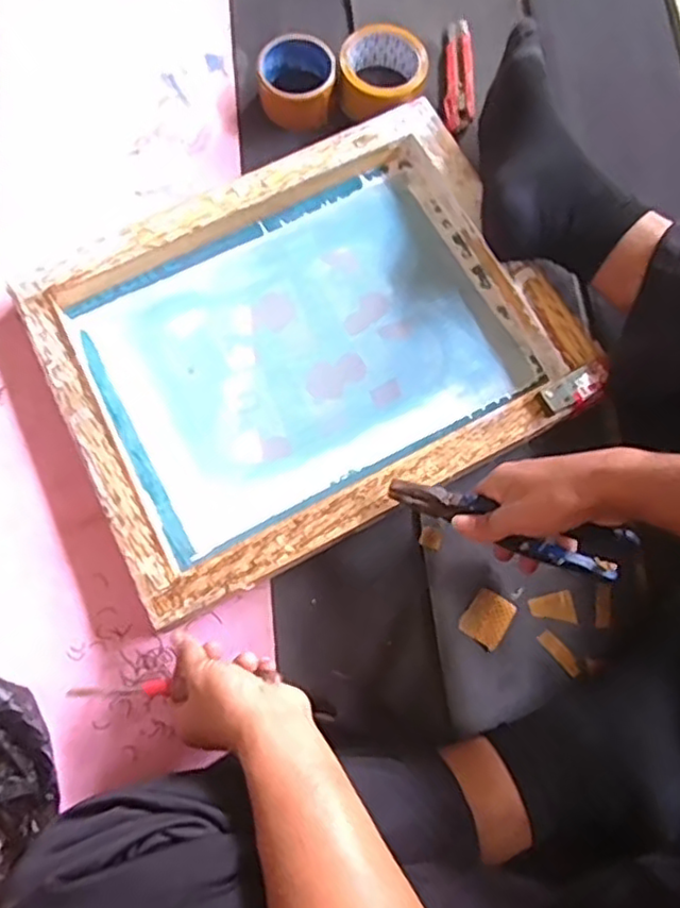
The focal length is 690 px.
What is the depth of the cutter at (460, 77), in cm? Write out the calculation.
Opposite edges: (459, 20), (459, 135)
True size parallel to the image plane ≈ 13.1 cm
Apparent size = 135 - 20 = 115 px
Depth = focal length · true size / apparent size = 690 · 13.1 / 115 = 78.6 cm
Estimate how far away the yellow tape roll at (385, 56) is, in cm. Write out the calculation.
Opposite edges: (370, 24), (370, 118)
True size parallel to the image plane ≈ 10.4 cm
Apparent size = 118 - 24 = 94 px
Depth = focal length · true size / apparent size = 690 · 10.4 / 94 = 76.3 cm
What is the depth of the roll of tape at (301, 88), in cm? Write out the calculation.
Opposite edges: (296, 33), (296, 131)
True size parallel to the image plane ≈ 10.9 cm
Apparent size = 131 - 33 = 98 px
Depth = focal length · true size / apparent size = 690 · 10.9 / 98 = 76.7 cm
